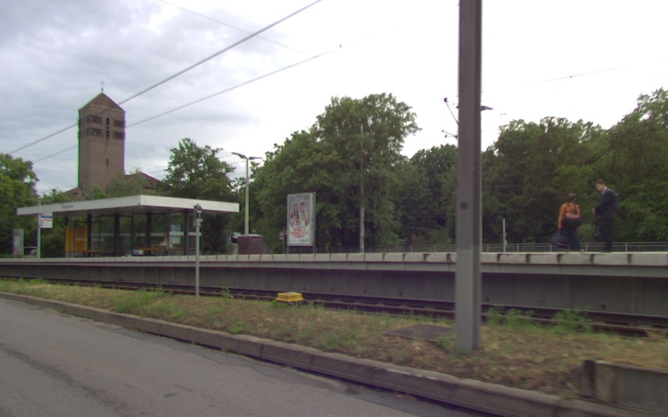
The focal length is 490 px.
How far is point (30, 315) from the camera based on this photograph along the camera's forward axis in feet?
38.5

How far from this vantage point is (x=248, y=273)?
1655 centimetres

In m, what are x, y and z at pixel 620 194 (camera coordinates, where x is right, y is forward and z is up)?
(6.77, 11.15, 0.33)

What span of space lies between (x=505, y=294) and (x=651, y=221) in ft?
132

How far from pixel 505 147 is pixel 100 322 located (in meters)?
55.0

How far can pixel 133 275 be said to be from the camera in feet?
73.2

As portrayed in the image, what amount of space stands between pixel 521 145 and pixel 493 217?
30.5 ft

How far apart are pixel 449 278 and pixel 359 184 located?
1177 inches

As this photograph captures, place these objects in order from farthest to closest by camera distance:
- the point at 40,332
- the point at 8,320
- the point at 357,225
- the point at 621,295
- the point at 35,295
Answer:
the point at 357,225 → the point at 35,295 → the point at 8,320 → the point at 40,332 → the point at 621,295

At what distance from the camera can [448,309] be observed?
942 cm

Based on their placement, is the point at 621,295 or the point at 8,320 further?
the point at 8,320

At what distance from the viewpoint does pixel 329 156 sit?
129 feet

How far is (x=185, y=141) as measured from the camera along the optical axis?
66975mm

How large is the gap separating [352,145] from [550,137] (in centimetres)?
2325

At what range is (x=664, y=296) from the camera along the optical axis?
8.05 metres

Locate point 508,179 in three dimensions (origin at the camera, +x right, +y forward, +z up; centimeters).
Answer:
(1964, 5423, 322)

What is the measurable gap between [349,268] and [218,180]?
181 ft

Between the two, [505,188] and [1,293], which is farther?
[505,188]

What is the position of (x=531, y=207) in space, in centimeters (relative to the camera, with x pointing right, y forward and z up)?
(2154, 5217, 16)

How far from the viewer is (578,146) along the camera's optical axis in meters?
50.5

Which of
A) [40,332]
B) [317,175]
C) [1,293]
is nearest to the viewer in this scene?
[40,332]

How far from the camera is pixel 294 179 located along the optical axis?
40728 millimetres
